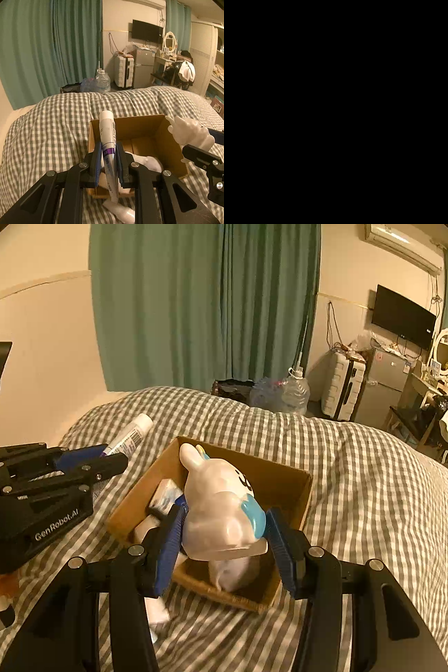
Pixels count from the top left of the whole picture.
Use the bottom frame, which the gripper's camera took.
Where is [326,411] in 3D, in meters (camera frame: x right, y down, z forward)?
(0.934, -0.335, 1.761)

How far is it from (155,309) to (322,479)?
1.24 m

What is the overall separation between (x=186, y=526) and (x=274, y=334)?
2226mm

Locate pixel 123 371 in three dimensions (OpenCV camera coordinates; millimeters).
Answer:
(-522, -401, 967)

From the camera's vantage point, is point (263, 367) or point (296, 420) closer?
point (296, 420)

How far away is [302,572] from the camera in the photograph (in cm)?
6.2

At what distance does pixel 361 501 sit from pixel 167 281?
4.776ft

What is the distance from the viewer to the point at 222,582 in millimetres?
224

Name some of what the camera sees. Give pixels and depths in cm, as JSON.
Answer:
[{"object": "rabbit", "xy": [216, 499], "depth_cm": 9.9}, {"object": "bed", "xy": [347, 465], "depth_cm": 34.2}, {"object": "open box", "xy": [281, 475], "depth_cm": 29.8}]

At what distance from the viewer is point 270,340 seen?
1.97m

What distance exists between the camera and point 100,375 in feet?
2.51

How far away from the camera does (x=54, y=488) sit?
0.10m

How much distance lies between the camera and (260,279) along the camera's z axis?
1.60m

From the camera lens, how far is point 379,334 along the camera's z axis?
4.711 feet

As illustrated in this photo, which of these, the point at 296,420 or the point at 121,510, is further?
the point at 296,420

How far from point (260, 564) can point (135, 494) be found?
0.661ft

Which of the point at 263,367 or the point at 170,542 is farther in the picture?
the point at 263,367

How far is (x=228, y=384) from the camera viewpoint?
2239mm
